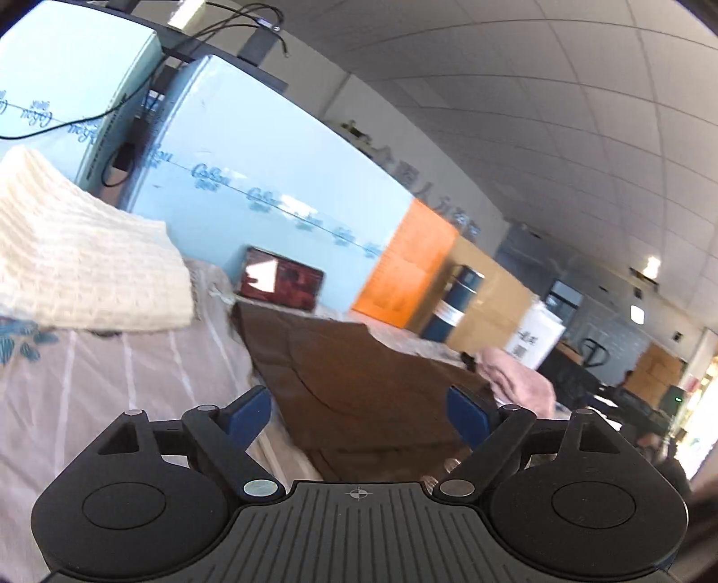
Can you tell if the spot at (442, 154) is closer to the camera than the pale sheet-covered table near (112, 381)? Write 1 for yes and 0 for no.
0
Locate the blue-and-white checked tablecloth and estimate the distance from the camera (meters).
blue-and-white checked tablecloth not found
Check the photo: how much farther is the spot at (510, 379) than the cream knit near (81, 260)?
0.44 m
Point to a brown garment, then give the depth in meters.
(359, 381), 0.38 m
